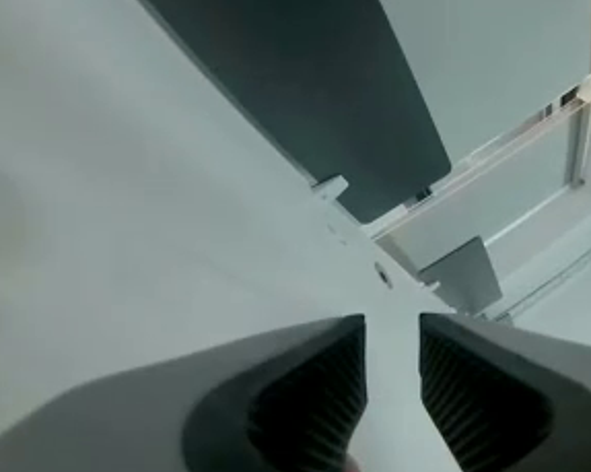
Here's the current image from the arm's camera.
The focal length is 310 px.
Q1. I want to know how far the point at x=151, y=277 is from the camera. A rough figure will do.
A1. ~195 millimeters

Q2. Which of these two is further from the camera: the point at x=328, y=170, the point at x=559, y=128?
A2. the point at x=559, y=128

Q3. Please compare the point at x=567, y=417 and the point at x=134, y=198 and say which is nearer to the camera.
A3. the point at x=567, y=417

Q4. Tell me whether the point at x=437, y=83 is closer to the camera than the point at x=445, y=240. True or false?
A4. true

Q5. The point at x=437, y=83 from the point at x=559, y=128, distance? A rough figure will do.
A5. ~740 millimeters

